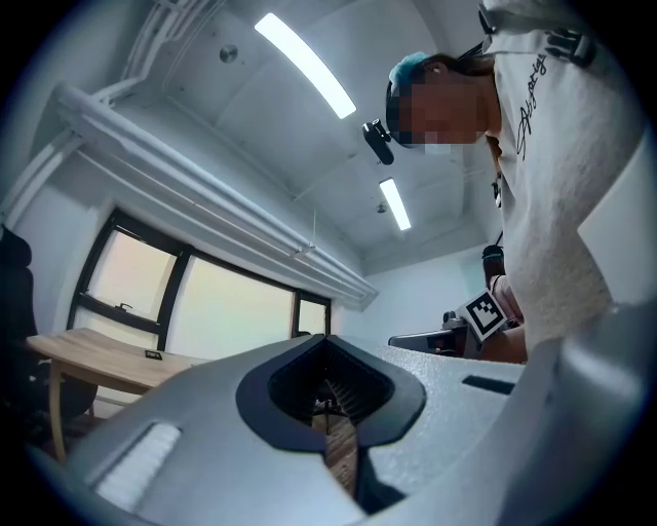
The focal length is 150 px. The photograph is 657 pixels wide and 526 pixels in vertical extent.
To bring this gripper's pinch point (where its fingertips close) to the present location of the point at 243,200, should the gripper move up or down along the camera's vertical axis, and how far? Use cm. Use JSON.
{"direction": "up", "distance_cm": 53.1}

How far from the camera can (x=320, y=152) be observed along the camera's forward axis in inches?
79.28

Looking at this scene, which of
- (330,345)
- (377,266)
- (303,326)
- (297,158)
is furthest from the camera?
(377,266)

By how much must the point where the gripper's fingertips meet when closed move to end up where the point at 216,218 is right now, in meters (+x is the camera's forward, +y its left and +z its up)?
(1.234, 1.100, 0.440)

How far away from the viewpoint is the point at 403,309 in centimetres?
304.4

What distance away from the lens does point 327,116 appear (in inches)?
61.88

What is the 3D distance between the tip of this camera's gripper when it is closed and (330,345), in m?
0.014

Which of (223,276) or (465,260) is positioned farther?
(465,260)

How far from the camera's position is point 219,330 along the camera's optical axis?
4.754 ft

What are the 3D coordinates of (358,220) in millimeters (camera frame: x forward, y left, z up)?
(3289, -716, 800)

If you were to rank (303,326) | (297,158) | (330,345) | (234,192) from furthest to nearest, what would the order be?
(303,326)
(297,158)
(234,192)
(330,345)

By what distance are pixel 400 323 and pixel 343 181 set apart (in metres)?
3.010

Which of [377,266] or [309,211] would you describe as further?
[377,266]

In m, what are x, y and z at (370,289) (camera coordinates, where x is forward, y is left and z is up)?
(3.326, -0.977, -0.709)

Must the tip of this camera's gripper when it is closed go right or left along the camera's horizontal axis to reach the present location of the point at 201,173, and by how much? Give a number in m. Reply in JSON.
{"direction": "left", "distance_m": 0.942}

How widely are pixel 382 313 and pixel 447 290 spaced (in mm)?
1472

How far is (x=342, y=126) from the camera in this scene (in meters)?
1.684

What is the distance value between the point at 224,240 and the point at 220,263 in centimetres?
34.3

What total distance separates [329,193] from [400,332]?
3.097m

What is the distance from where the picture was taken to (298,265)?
2.270m

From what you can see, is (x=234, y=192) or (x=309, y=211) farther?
(x=309, y=211)

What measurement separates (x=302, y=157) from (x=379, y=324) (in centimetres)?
354.3

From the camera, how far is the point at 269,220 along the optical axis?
1395mm

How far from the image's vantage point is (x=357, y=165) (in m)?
2.224

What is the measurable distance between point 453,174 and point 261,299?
3.820m

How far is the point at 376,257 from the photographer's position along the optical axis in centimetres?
404.2

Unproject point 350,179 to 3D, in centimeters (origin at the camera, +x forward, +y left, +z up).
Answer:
(243.0, -41.4, 130.3)
